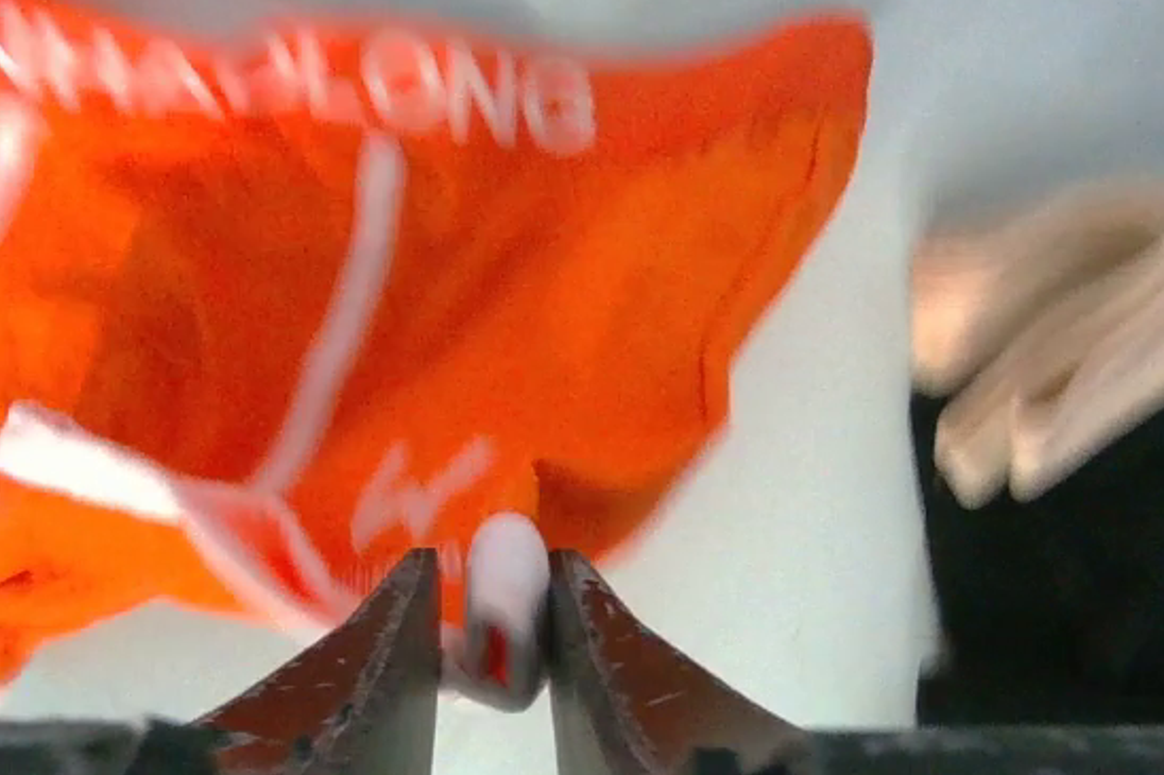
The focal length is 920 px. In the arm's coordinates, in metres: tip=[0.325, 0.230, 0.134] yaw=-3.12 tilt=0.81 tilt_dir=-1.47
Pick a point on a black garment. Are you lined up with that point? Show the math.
Black garment: pixel (1128, 591)
Where the gripper would land if lowered vertically: (492, 567)
Offset right in the image: about 0.154 m
Offset up in the image: about -0.020 m
Image right, in the arm's axes = (cos(yaw), sin(yaw)) = (cos(-3.12), sin(-3.12)) = (-1.000, -0.022)
Image up, in the arm's axes = (-sin(yaw), cos(yaw)) = (0.022, -1.000)
Move = offset right * image right + offset up * image up = 0.154 * (-1.000, -0.022) + (-0.020) * (0.022, -1.000) = (-0.154, 0.017) m
New position = tip + move = (0.325, 0.230) + (-0.154, 0.017) = (0.171, 0.247) m
Length of the move = sqrt((-0.154)^2 + 0.017^2) = 0.155 m
Lined up (within 0.02 m)? 0.155 >= 0.02, so no
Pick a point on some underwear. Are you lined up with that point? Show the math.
Underwear: pixel (160, 315)
Where the gripper would land if lowered vertically: (492, 567)
Offset right in the image: about -0.104 m
Offset up in the image: about 0.050 m
Image right, in the arm's axes = (cos(yaw), sin(yaw)) = (cos(-3.12), sin(-3.12)) = (-1.000, -0.022)
Image up, in the arm's axes = (-sin(yaw), cos(yaw)) = (0.022, -1.000)
Move = offset right * image right + offset up * image up = -0.104 * (-1.000, -0.022) + 0.050 * (0.022, -1.000) = (0.105, -0.048) m
New position = tip + move = (0.325, 0.230) + (0.105, -0.048) = (0.430, 0.182) m
Length of the move = sqrt(0.105^2 + (-0.048)^2) = 0.115 m
Lined up (within 0.02 m)? 0.115 >= 0.02, so no
